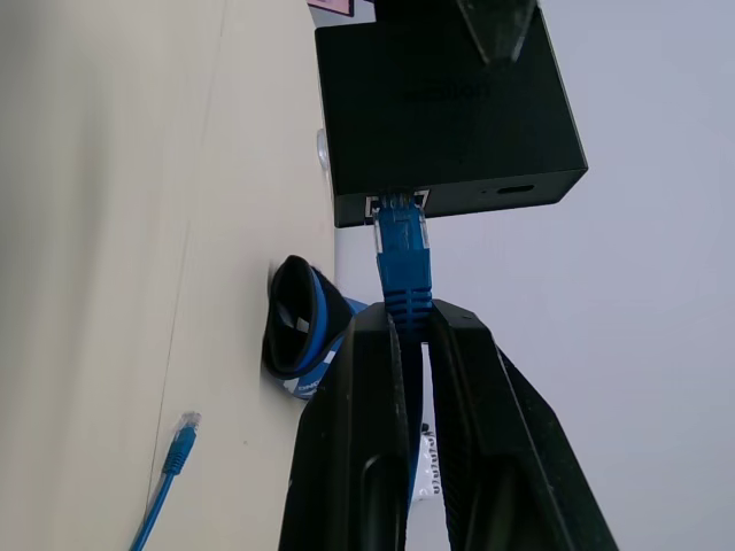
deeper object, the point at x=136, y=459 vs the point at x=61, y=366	point at x=136, y=459
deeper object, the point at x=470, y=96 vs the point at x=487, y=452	point at x=470, y=96
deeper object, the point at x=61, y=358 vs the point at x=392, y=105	point at x=61, y=358
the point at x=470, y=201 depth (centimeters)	11
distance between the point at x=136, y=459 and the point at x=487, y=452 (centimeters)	25
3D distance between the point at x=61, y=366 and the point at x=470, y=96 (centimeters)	21
